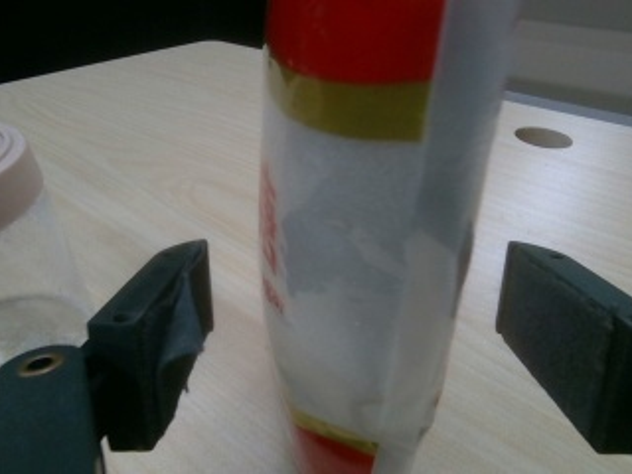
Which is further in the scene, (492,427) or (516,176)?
(516,176)

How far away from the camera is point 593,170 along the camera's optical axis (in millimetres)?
325

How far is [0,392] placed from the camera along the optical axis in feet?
0.184

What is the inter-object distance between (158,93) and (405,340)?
489 mm

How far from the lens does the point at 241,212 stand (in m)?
0.285

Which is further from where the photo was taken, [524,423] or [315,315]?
[524,423]

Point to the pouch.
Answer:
(362,237)

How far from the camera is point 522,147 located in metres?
0.357

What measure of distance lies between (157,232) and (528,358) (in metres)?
0.232

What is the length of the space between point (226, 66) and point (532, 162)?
409mm

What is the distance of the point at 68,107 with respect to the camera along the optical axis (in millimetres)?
454

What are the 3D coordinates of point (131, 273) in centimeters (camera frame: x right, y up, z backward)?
(-10.2, -2.0, -23.6)

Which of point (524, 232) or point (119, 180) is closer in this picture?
point (524, 232)

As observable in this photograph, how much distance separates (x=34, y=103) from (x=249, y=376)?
44.9 centimetres

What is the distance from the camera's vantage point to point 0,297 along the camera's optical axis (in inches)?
5.69

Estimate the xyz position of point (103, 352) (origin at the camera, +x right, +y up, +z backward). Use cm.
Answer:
(-3.3, -1.8, -6.6)

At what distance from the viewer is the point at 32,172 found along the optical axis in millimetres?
149

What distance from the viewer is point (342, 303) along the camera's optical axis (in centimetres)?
7.3
